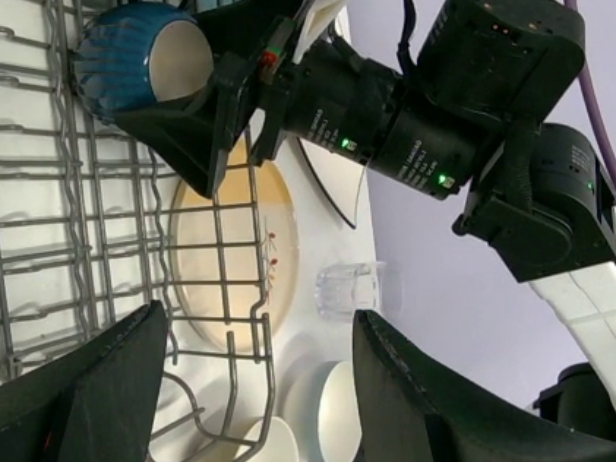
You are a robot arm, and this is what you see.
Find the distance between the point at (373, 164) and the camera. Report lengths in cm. 33.8 centimeters
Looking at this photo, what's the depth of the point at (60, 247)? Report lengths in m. 0.379 meters
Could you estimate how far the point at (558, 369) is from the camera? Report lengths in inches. 33.8 inches
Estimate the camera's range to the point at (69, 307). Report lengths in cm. 38.2 centimeters
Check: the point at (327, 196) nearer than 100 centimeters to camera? Yes
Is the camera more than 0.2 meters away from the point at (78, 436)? No
